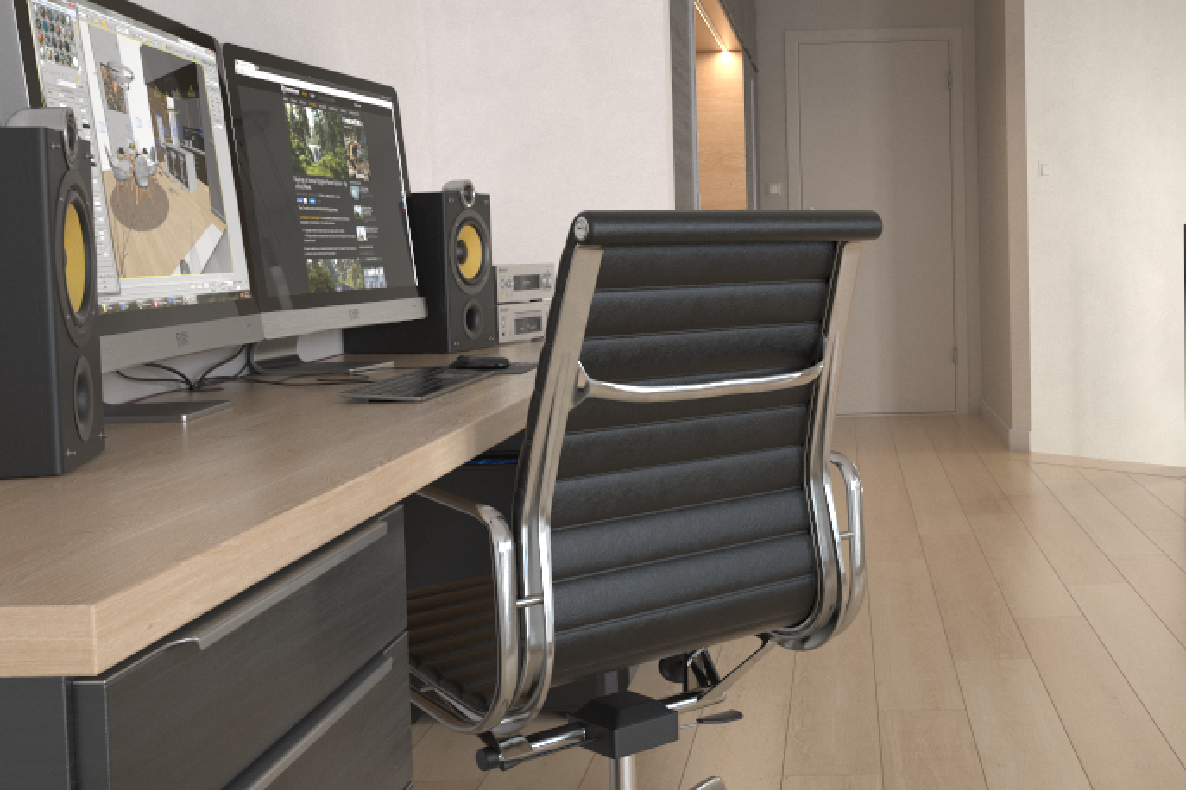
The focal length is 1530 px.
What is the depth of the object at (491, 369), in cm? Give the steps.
Edge pixels: (448, 364), (533, 370)
Physical size ≈ 14.9 cm
Size in the image = √((533 − 448)² + (370 − 364)²) = 85 px
Depth = focal length × physical size ÷ size in the image = 1530 × 14.9 ÷ 85 = 268.2 cm
